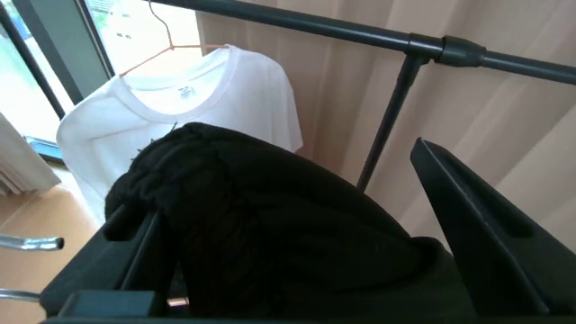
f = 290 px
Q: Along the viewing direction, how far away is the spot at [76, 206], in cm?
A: The distance between the lens and the spot at [76, 206] is 151.0 cm.
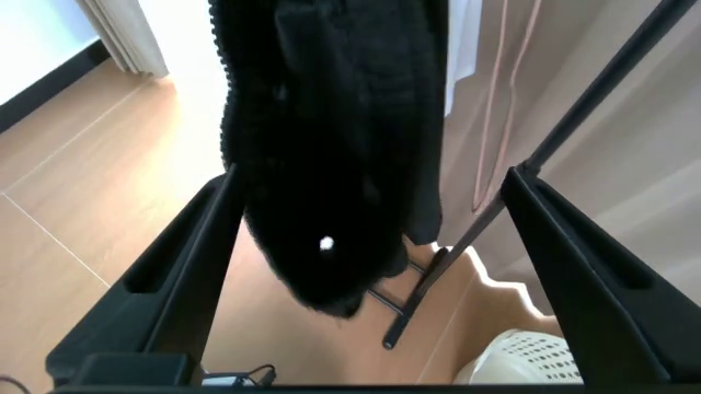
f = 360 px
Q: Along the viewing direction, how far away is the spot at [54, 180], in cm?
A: The distance between the lens and the spot at [54, 180] is 140.1 cm.
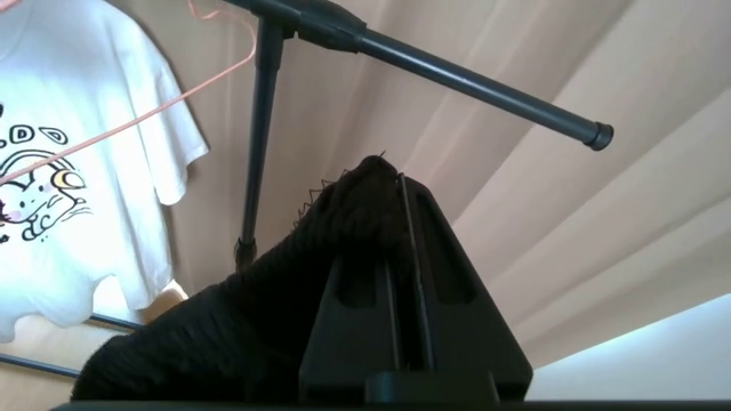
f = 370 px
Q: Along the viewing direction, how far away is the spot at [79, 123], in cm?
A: The distance between the lens and the spot at [79, 123] is 52.5 cm.
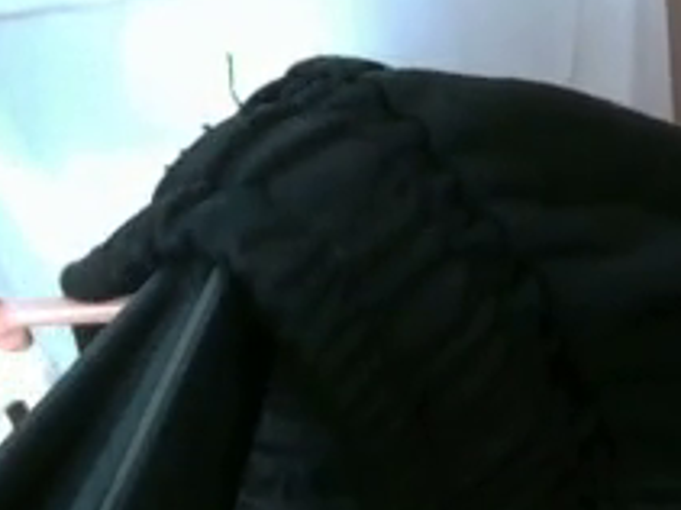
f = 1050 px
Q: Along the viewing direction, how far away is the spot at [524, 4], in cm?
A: The distance between the lens and the spot at [524, 4] is 62.0 cm.
